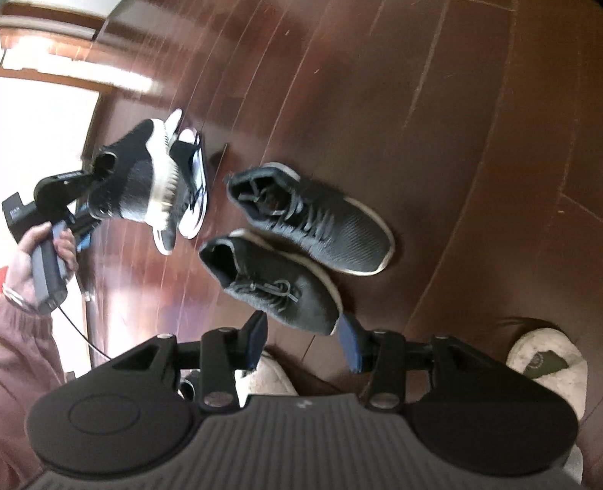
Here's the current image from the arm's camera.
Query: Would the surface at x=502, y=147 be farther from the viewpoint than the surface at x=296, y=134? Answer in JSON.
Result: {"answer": false}
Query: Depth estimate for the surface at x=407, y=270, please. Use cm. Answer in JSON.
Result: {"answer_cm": 37.5}
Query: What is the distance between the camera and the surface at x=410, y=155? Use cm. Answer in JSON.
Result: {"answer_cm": 36.8}
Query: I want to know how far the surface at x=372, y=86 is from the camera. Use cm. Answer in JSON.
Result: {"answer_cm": 39.3}
